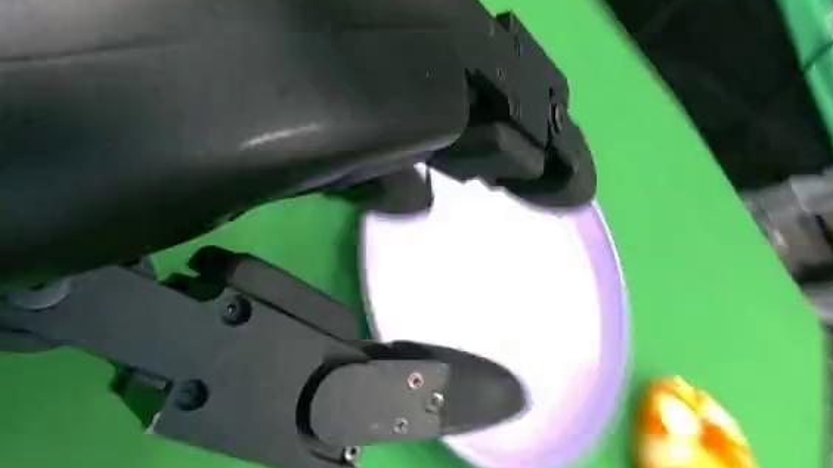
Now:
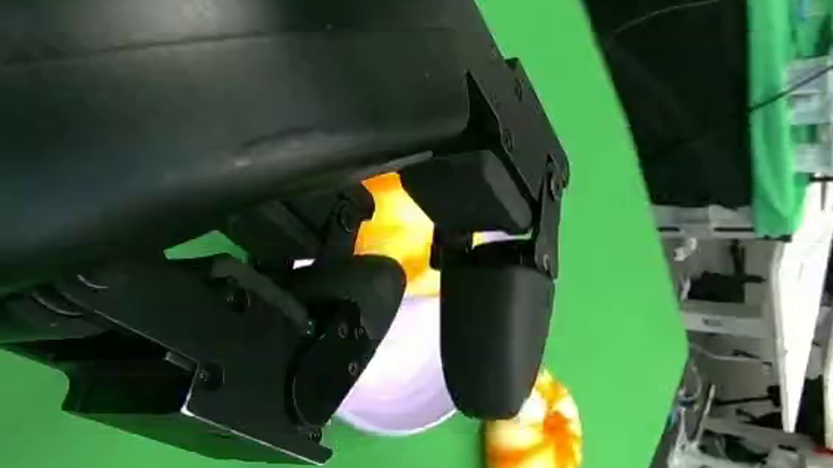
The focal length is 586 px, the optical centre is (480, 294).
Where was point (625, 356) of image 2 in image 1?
[759, 350]
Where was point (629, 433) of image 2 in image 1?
[792, 434]
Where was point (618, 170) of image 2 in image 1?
[688, 158]
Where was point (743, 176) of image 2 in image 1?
[818, 138]
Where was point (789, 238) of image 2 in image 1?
out of view
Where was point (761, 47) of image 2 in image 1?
[794, 2]
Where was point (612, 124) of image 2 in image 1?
[667, 114]
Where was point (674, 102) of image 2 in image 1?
[719, 88]
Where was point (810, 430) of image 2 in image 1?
out of view
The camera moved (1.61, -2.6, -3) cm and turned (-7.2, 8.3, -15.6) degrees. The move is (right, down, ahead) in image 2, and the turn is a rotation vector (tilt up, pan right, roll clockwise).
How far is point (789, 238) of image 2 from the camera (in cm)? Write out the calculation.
In image 1: out of view, so can't triangulate
Depth by eye: about 99.5 cm
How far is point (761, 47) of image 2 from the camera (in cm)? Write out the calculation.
In image 1: (794, 2)
Lens distortion: small
Without the rotation = (794, 2) rotated by (7.2, -8.3, 15.6) degrees = (782, 17)
Parallax in y = 17 - 47 = -30 px
Pixels from centre = 17 - 294 = -277 px
Depth = (focal length * move down - pixels from centre * move ahead) / parallax = (586 * (-2.6) - (-277) * (-3)) / (-30) = (-1523.6 - 831) / (-30) = -2354.6 / (-30) = 78.5 cm
